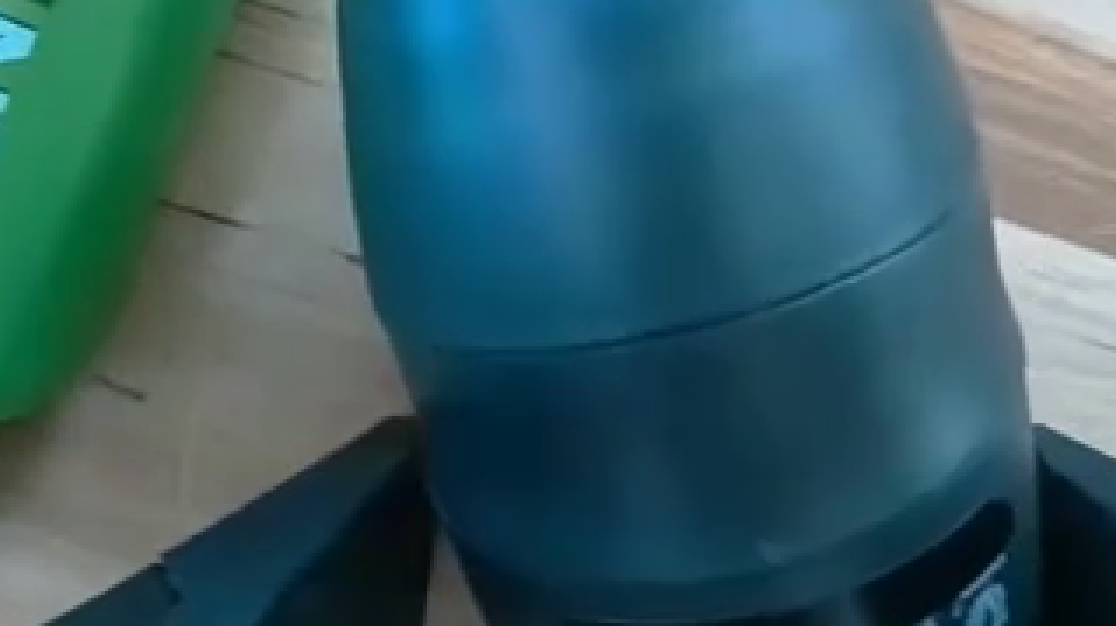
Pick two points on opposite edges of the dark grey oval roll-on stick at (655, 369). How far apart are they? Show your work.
Actual span ≈ 4.2 cm
Edge pixels: (427, 421), (1001, 292)
Apparent span = √((1001 − 427)² + (421 − 292)²) = 588 px
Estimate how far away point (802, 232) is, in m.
0.070
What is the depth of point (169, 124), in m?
0.096
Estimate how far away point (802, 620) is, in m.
0.075
